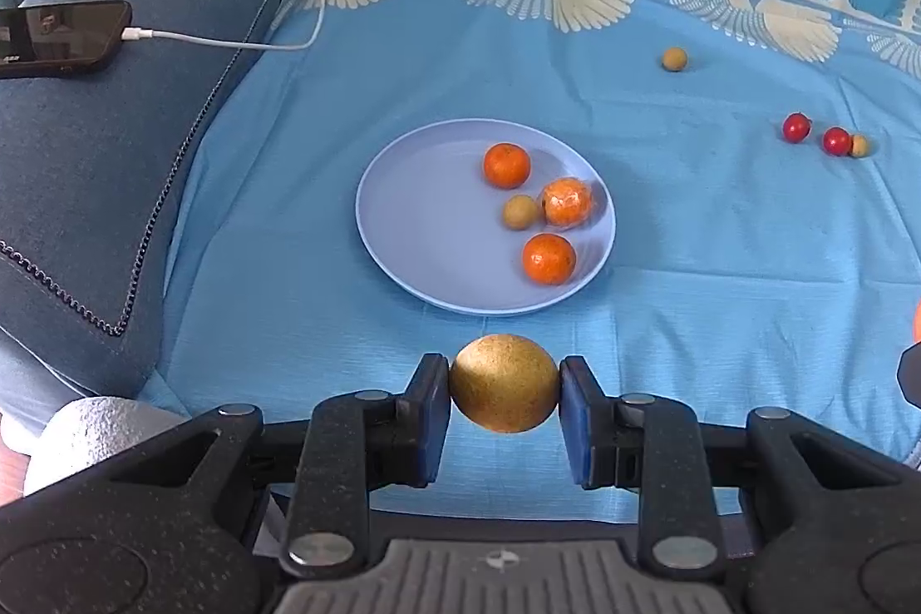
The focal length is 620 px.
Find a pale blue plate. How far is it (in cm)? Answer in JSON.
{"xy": [426, 230], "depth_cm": 47.3}
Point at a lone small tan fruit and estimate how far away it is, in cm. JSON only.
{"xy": [675, 60], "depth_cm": 64.1}
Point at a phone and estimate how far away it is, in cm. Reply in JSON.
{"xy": [35, 51], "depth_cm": 32.6}
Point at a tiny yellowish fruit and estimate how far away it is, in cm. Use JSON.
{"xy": [859, 145], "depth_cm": 58.6}
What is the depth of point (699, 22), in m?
0.707
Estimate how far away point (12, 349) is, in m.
0.269
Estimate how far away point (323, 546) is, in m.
0.062
